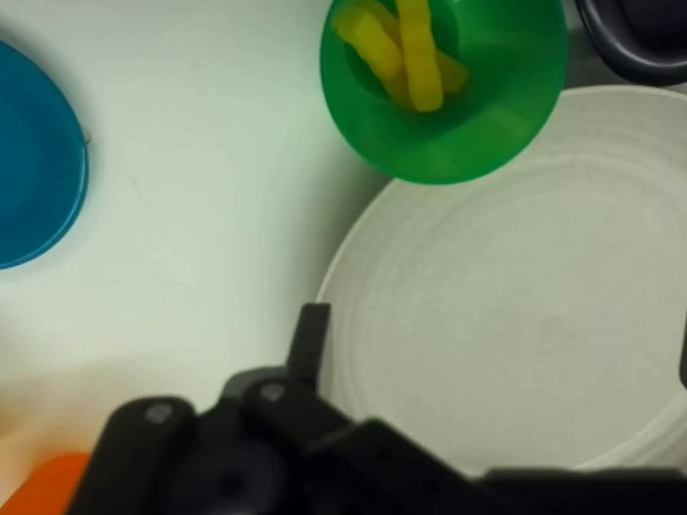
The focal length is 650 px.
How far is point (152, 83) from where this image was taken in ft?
0.870

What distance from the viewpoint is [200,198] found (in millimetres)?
285

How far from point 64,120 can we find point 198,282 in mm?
87

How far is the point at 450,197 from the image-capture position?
0.286 metres

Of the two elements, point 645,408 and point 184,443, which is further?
point 645,408

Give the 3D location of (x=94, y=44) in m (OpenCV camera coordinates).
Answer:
(-0.097, -0.083, 0.258)

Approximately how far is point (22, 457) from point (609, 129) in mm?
313

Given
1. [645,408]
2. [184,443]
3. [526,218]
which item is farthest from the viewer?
[645,408]

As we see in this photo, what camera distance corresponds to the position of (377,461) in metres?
0.091

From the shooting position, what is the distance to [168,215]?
286 mm

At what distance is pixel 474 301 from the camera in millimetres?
313

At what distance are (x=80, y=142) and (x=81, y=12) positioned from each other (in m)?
0.049

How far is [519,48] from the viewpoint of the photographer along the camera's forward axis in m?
0.222

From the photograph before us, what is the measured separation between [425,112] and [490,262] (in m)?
0.086

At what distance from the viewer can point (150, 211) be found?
28.5 centimetres

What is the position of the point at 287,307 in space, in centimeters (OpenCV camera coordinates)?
(-2.6, 2.3, 30.8)

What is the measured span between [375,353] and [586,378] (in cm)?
11.4

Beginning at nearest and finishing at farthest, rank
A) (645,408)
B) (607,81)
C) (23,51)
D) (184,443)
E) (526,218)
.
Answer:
(184,443)
(23,51)
(607,81)
(526,218)
(645,408)

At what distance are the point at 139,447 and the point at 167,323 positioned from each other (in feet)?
0.687

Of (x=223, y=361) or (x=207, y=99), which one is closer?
(x=207, y=99)

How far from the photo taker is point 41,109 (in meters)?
0.259

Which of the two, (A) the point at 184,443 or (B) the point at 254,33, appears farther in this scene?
(B) the point at 254,33

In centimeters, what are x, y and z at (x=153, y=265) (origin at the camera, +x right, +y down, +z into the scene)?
(-8.4, 0.3, 29.4)
